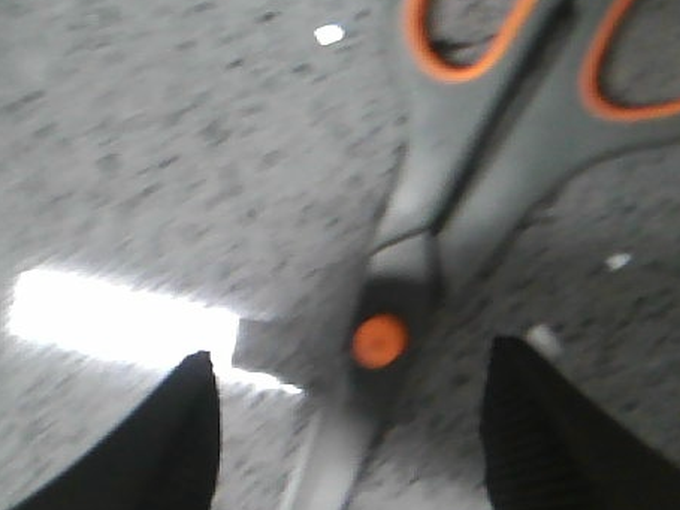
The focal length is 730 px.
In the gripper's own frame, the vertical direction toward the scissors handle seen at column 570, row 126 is up.
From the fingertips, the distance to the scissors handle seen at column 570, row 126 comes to 2.8 in.
